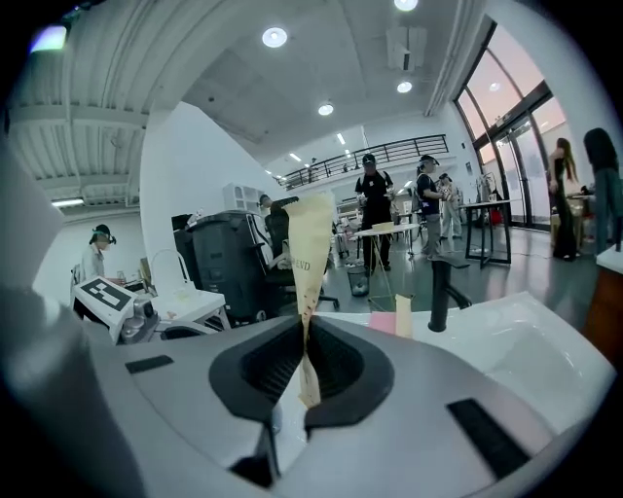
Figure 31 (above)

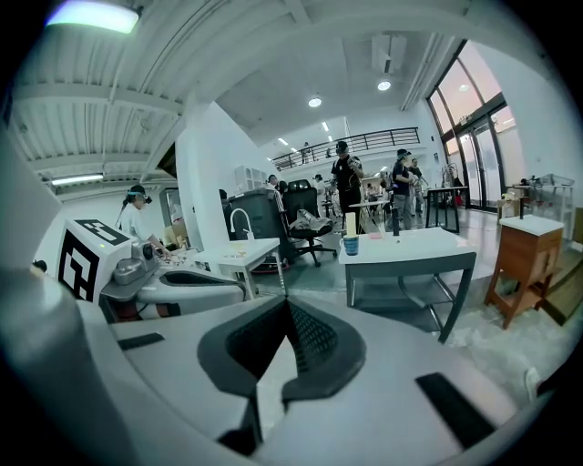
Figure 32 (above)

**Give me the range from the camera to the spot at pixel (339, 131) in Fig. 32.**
17.9 ft

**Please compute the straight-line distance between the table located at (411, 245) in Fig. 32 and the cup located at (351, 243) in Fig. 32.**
1.1 ft

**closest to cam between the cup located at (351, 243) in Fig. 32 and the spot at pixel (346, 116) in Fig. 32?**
the cup located at (351, 243) in Fig. 32

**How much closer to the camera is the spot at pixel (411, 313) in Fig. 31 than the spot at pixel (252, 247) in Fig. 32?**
2.6 ft

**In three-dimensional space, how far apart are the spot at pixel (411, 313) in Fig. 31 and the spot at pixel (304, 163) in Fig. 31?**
21.2 ft

